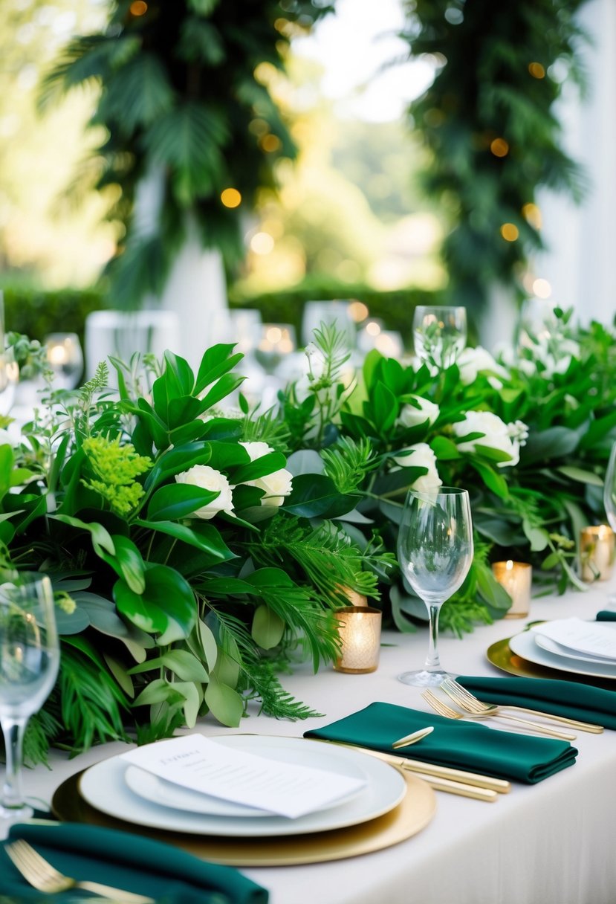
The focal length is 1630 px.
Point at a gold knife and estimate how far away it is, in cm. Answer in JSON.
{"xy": [437, 770], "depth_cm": 149.3}
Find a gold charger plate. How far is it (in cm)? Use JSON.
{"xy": [279, 845], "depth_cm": 133.3}
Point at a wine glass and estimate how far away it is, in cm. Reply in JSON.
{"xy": [434, 560], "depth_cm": 169.1}
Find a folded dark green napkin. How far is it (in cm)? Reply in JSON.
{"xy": [452, 743], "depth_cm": 154.0}
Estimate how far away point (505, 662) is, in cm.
183.5
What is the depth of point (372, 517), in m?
2.028
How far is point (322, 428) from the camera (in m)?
2.067
